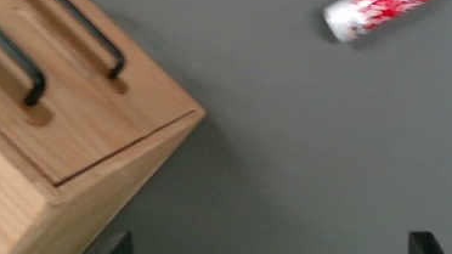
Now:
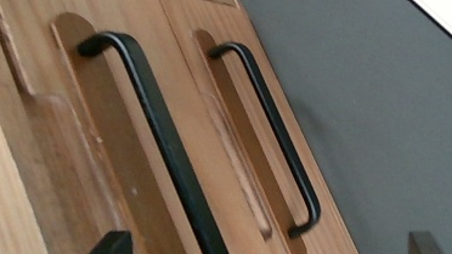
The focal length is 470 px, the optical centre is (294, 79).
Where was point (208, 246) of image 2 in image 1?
[17, 58]
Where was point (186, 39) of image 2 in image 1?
out of view
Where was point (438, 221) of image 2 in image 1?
[229, 51]
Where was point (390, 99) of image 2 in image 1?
out of view
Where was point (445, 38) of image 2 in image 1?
out of view
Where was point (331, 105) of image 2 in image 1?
[133, 3]
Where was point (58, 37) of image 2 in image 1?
out of view
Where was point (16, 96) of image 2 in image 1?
out of view
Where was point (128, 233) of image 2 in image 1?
on the gripper
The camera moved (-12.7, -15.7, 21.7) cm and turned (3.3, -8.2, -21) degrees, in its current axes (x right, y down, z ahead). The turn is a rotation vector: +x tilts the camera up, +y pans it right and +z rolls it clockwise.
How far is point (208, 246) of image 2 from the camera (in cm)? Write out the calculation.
Match in image 1: (17, 58)
Lens distortion: small
Corrected for the turn = (17, 58) rotated by (-3.3, 8.2, 21) degrees = (120, 6)
Parallax in y = 6 - 246 = -240 px
Pixels from centre = 6 - 79 = -73 px
Depth = (focal length * move down - pixels from centre * move ahead) / parallax = (470 * (-15.7) - (-73) * 21.7) / (-240) = (-7379 - (-1584.1)) / (-240) = -5794.9 / (-240) = 24.1 cm
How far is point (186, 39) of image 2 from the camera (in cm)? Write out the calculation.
Match in image 1: out of view, so can't triangulate
Depth by eye: about 37.7 cm
